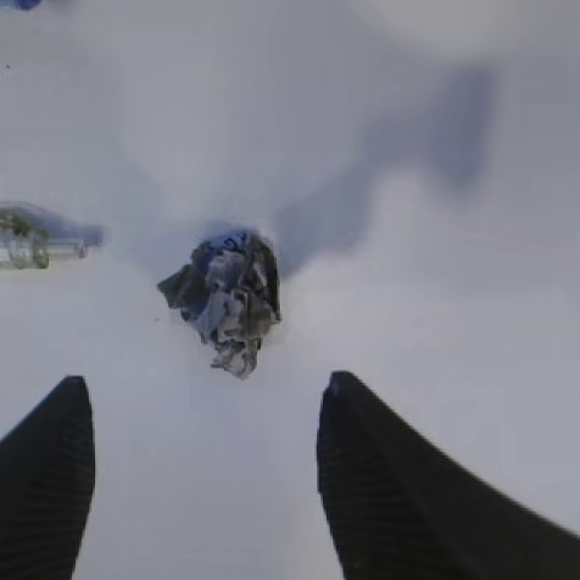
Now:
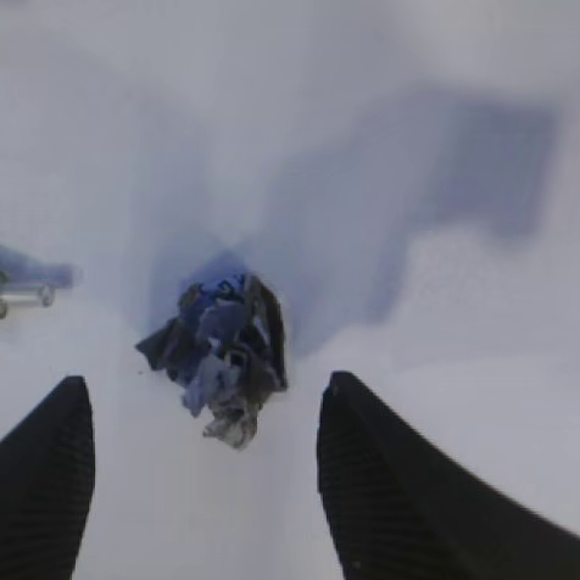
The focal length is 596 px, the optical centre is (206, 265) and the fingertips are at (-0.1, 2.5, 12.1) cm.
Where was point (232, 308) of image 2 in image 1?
[235, 257]
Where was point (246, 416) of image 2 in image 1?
[247, 349]
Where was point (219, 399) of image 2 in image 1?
[225, 326]
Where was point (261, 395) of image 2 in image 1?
[260, 326]
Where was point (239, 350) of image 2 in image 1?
[241, 290]
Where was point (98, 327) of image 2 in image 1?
[123, 278]
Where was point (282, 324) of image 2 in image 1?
[276, 271]
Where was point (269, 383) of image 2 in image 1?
[267, 317]
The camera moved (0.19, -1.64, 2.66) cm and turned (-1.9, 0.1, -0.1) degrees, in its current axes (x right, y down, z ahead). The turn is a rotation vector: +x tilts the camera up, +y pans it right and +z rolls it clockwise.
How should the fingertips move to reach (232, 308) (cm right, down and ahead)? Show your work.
Same point in image 1: (235, 257)
Lens distortion: small
With the camera's turn undone = (235, 257) rotated by (1.9, -0.1, 0.1) degrees = (234, 237)
Disparity in y = 237 - 308 = -71 px
Pixels from centre = 237 - 265 = -28 px
Depth = (focal length × move down - pixels from centre × move ahead) / disparity = (596 × (-1.64) - (-28) × 2.66) / (-71) = (-977.44 - (-74.48)) / (-71) = -902.96 / (-71) = 12.7 cm
Right of the camera = (x - centre x) × depth / focal length = (232 - 206) × 12.7 / 596 = 0.6 cm
Down from the camera = (y - centre y) × depth / focal length = (308 - 265) × 12.7 / 596 = 0.9 cm
Offset = (right, down, depth) - fingertips = (0.6, 0.9, 12.7) - (-0.1, 2.5, 12.1) = (0.7, -1.6, 0.6) cm
Between the fingers? maybe
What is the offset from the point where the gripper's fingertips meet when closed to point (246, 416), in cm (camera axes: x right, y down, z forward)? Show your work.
Same point in image 1: (247, 349)
Lens distortion: small
With the camera's turn undone = (247, 349) rotated by (1.9, -0.1, 0.1) degrees = (246, 329)
Disparity in y = 329 - 416 = -87 px
Pixels from centre = 329 - 265 = 64 px
Depth = (focal length × move down - pixels from centre × move ahead) / disparity = (596 × (-1.64) - 64 × 2.66) / (-87) = (-977.44 - 170.24) / (-87) = -1147.68 / (-87) = 13.2 cm
Right of the camera = (x - centre x) × depth / focal length = (246 - 206) × 13.2 / 596 = 0.9 cm
Down from the camera = (y - centre y) × depth / focal length = (416 - 265) × 13.2 / 596 = 3.3 cm
Offset = (right, down, depth) - fingertips = (0.9, 3.3, 13.2) - (-0.1, 2.5, 12.1) = (1.0, 0.8, 1.1) cm
Between the fingers? maybe
